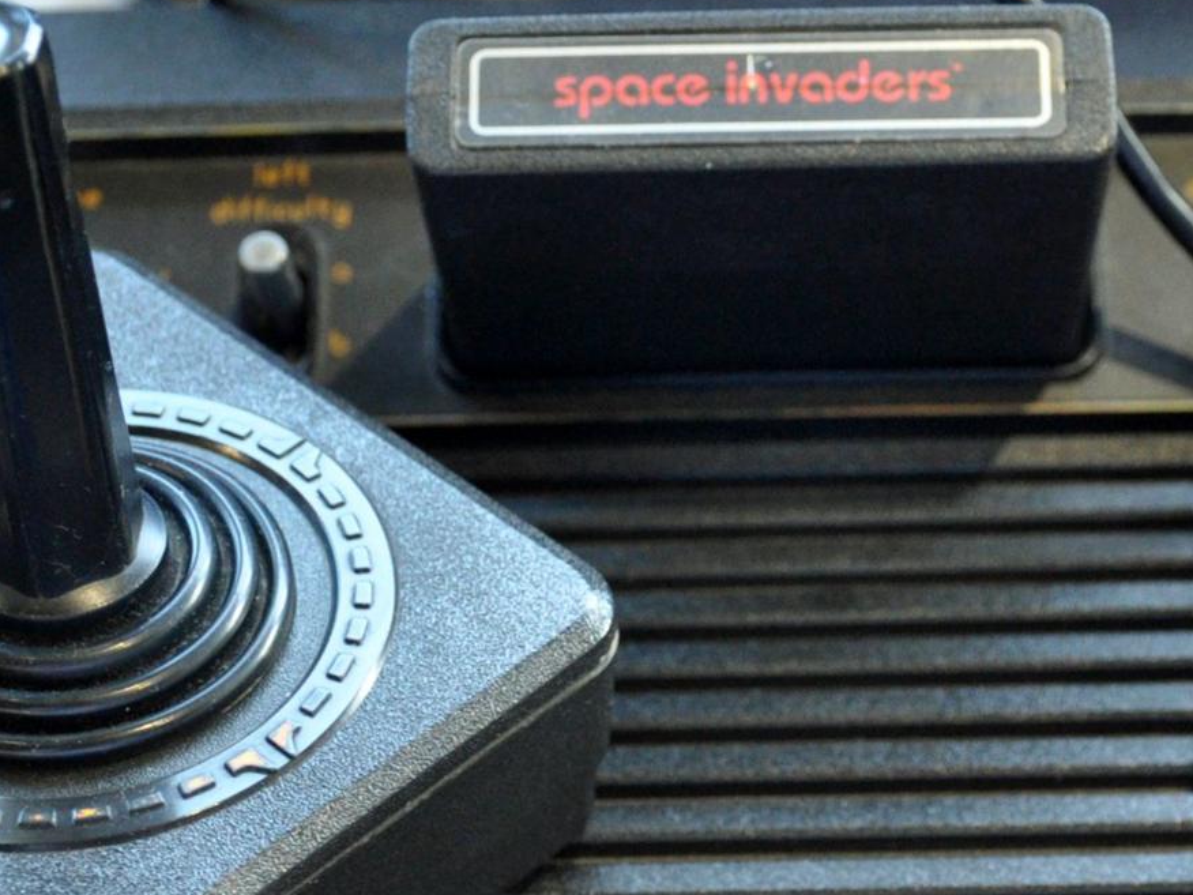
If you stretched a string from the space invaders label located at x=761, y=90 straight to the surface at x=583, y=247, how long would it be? 2.9cm.
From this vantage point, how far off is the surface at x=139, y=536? 47.9cm.
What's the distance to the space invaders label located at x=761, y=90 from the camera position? 52.7cm.
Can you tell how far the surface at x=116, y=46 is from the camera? 59.6cm.
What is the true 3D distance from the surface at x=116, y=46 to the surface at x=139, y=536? 13.5cm.
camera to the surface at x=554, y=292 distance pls 54.1cm.
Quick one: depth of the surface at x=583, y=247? 53.4cm.
